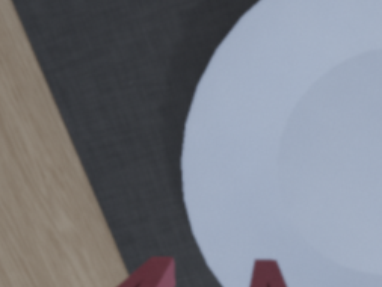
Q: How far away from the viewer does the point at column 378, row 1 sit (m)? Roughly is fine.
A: approx. 0.28 m
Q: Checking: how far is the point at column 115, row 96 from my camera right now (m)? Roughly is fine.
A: approx. 0.33 m
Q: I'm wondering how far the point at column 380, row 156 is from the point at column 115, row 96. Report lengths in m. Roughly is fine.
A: approx. 0.17 m
